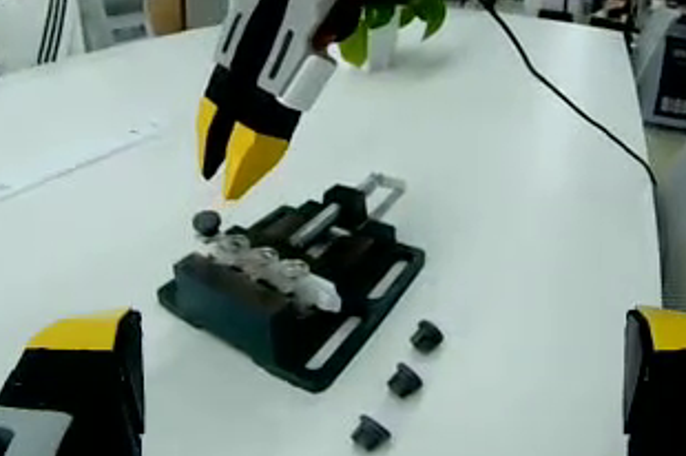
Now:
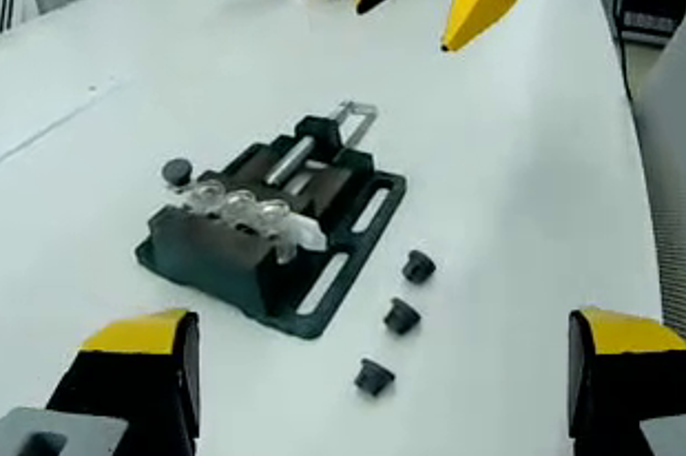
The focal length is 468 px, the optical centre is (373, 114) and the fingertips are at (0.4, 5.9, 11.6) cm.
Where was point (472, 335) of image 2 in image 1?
[473, 402]
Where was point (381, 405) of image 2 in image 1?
out of view
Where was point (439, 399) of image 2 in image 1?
out of view
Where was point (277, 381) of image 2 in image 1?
[281, 430]
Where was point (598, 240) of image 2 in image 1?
[604, 316]
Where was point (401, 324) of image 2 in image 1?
[404, 387]
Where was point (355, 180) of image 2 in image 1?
[375, 249]
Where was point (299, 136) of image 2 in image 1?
[327, 202]
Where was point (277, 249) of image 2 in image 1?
[293, 305]
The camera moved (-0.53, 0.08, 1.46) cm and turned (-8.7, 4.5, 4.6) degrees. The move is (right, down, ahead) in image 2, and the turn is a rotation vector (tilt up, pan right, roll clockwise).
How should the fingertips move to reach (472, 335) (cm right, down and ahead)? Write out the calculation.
In image 1: (473, 402)
Lens distortion: too large to triangulate
Depth ≈ 22.9 cm
Right of the camera ≈ 5.3 cm
Down from the camera ≈ 12.0 cm
From the fingertips = (right, down, depth) - fingertips = (5.3, 12.0, 22.9) - (0.4, 5.9, 11.6) = (4.9, 6.1, 11.3) cm
Would closing now pinch that exact spot? no
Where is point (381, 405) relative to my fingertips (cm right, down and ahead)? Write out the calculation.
In image 1: out of view, so can't triangulate
Depth ≈ 19.3 cm
Right of the camera ≈ 0.4 cm
Down from the camera ≈ 14.0 cm
From the fingertips = (right, down, depth) - fingertips = (0.4, 14.0, 19.3) - (0.4, 5.9, 11.6) = (0.0, 8.1, 7.7) cm
Would closing now pinch that exact spot? no
